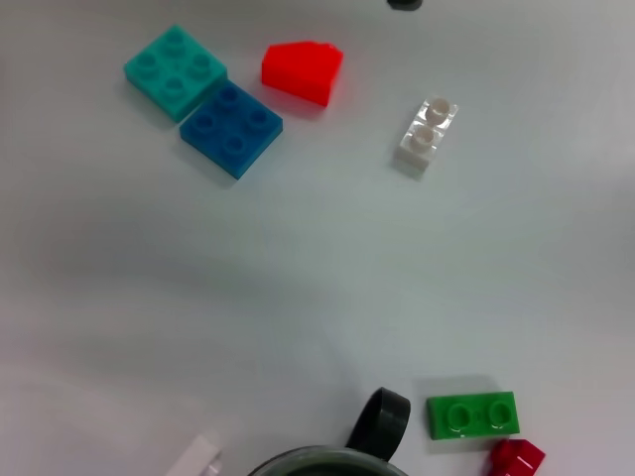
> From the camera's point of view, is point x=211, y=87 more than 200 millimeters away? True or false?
True.
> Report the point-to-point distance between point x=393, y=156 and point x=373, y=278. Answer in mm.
57
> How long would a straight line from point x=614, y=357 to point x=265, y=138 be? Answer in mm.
169
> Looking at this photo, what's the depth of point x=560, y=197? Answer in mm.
269
